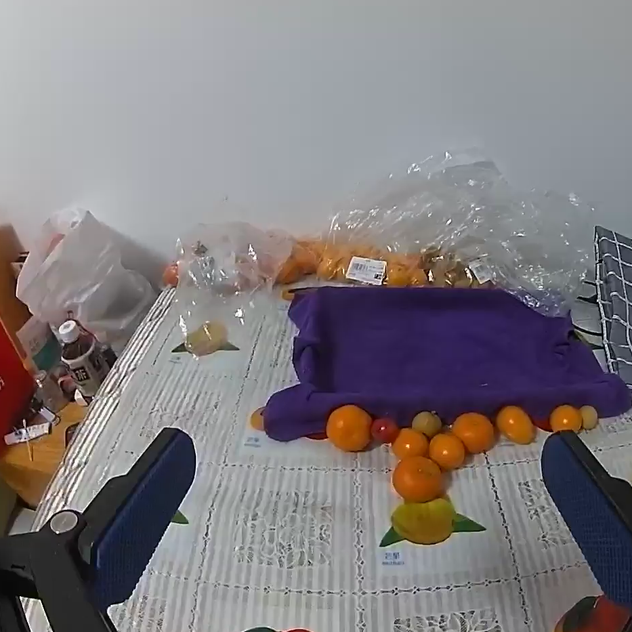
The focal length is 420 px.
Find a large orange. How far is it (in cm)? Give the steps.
Location: (347, 425)
Edges: (348, 405), (348, 451)
Size in pixels = 451 - 405 = 46 px
Physical size ≈ 4.2 cm
Distance = focal length · physical size / size in pixels = 420 · 4.2 / 46 = 38.3 cm
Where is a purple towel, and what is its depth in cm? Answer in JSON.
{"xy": [396, 352], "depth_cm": 49.2}
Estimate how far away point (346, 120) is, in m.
0.60
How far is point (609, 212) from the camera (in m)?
0.69
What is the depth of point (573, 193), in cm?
66.6
